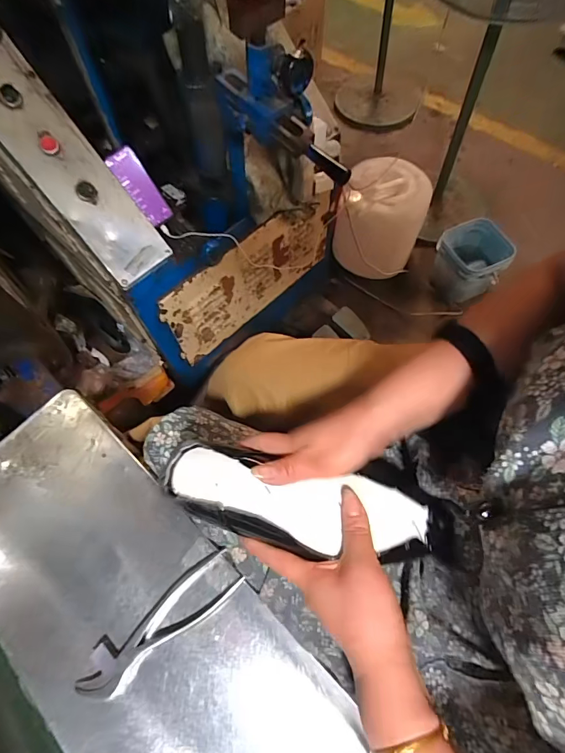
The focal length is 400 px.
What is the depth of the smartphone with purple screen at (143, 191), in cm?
83.7
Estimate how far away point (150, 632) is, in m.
0.416
